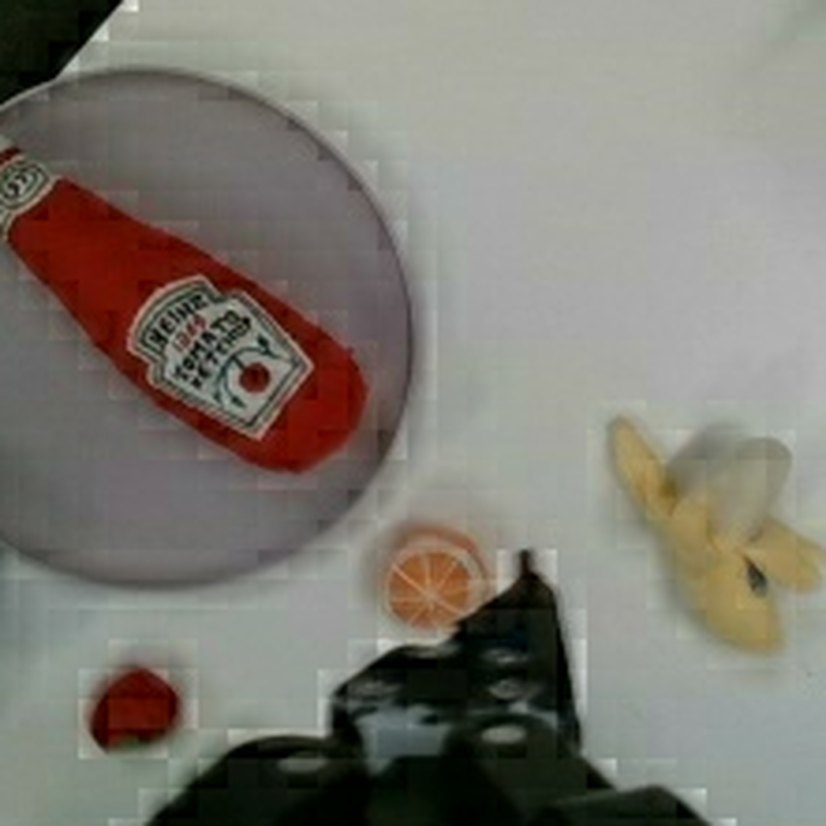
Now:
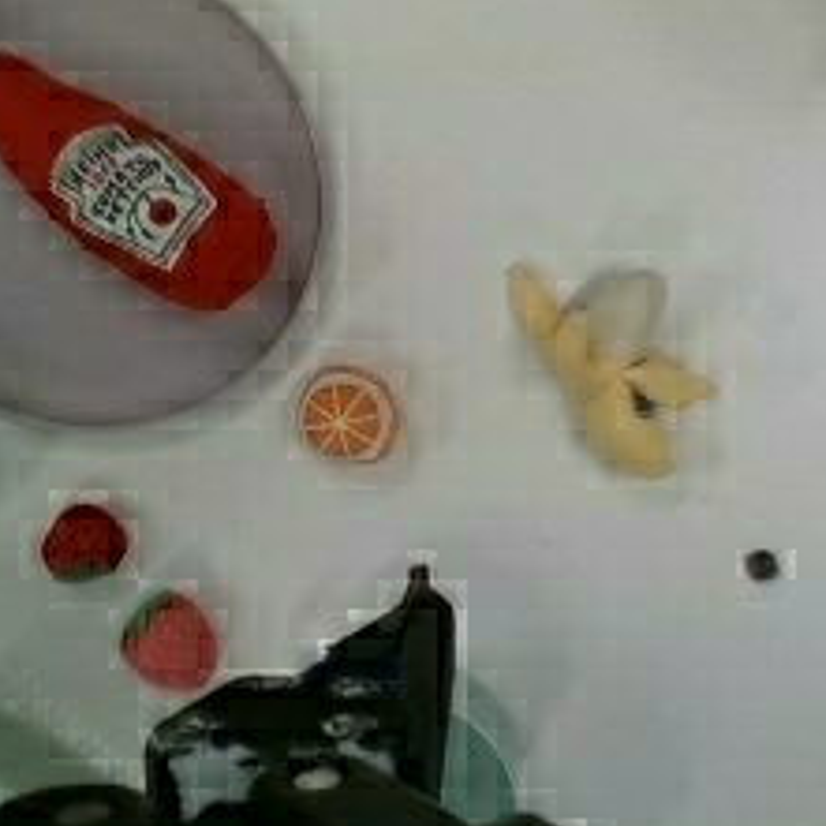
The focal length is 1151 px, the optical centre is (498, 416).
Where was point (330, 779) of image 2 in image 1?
on the gripper
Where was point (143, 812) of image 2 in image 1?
on the gripper
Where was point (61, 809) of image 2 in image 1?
on the gripper
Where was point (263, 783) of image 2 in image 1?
on the gripper
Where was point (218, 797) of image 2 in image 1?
on the gripper
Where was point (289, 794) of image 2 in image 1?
on the gripper
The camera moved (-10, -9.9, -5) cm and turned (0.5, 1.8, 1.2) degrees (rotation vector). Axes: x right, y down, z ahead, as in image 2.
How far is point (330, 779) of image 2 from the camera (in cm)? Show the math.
Match in image 1: it moves with the camera, so can't triangulate
Depth ≈ 10.1 cm
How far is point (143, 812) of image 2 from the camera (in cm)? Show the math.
Match in image 1: it moves with the camera, so can't triangulate
Depth ≈ 9.6 cm
